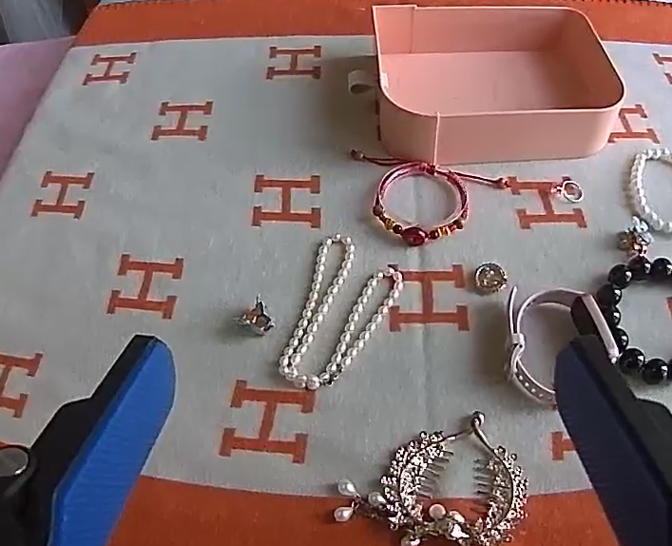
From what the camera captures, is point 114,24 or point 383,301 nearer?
point 383,301

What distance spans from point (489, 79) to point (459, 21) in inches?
2.11

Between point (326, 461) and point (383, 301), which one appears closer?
point (326, 461)

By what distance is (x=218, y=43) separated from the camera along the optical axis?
1.614ft

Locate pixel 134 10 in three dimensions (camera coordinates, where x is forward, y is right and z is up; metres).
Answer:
(0.534, -0.211, 0.260)

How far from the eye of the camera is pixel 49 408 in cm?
31.5

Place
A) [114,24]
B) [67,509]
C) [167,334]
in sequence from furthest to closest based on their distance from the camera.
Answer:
[114,24] → [167,334] → [67,509]

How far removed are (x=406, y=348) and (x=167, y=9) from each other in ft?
1.382

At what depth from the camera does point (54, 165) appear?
1.383ft

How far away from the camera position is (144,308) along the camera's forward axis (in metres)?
0.350

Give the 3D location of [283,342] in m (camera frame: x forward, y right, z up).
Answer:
(0.334, -0.030, -0.040)

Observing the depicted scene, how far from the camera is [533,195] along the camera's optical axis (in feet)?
1.239

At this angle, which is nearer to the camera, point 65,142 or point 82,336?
point 82,336

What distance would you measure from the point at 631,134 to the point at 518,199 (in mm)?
121

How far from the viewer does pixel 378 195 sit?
0.377 m

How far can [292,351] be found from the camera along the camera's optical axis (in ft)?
1.082

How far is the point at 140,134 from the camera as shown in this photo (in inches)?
17.05

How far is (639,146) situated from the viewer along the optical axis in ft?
1.299

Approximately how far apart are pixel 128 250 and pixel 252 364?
120mm

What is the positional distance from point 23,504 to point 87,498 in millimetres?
11

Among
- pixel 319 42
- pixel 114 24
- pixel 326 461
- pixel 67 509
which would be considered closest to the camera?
pixel 67 509

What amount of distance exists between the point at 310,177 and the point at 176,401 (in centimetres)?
17.6

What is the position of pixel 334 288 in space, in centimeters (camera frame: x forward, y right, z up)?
(34.7, -0.1, -0.9)
